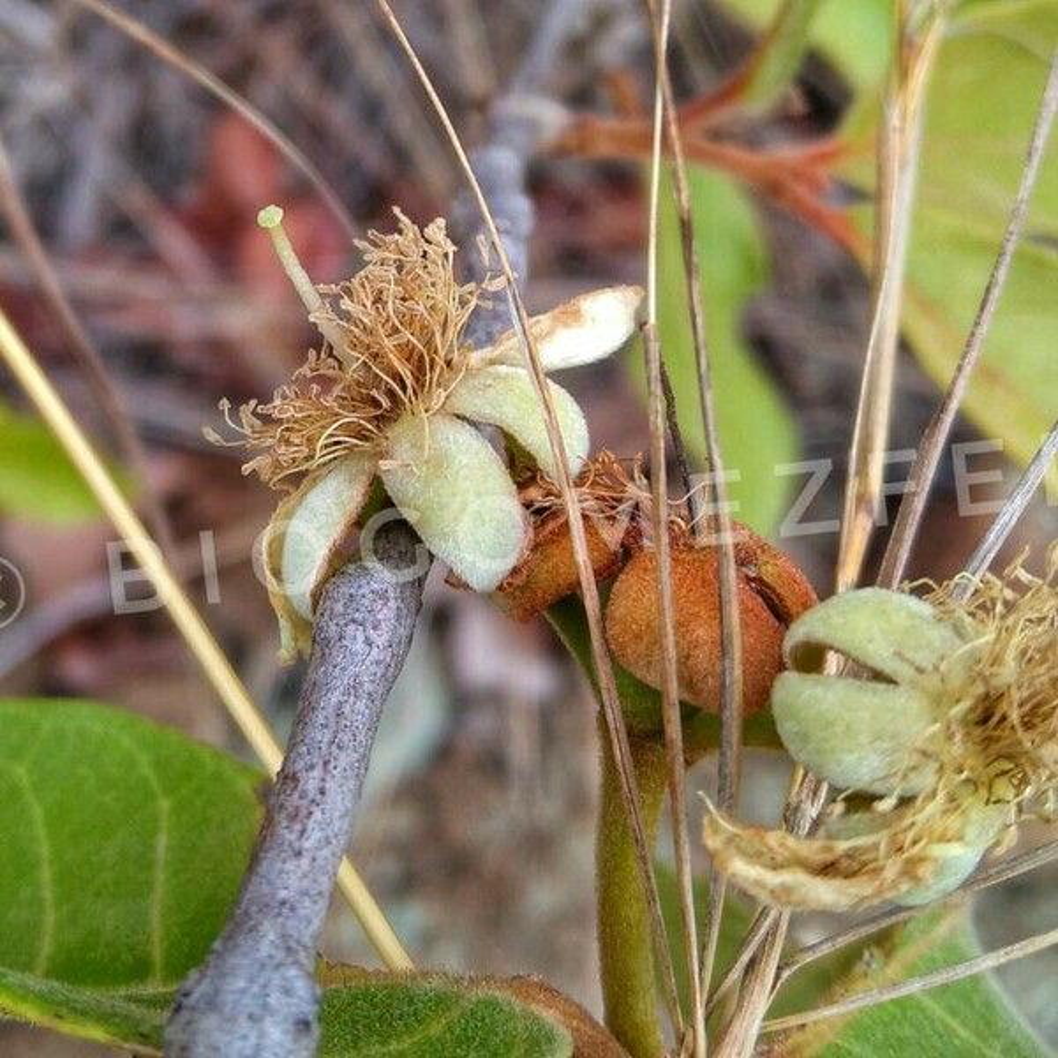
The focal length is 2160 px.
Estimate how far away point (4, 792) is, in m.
0.174
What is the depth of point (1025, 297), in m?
0.206
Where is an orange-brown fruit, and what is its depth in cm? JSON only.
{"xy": [702, 618], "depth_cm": 13.3}
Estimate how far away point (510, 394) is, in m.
0.139
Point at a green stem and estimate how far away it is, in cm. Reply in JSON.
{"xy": [628, 905], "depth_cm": 14.4}
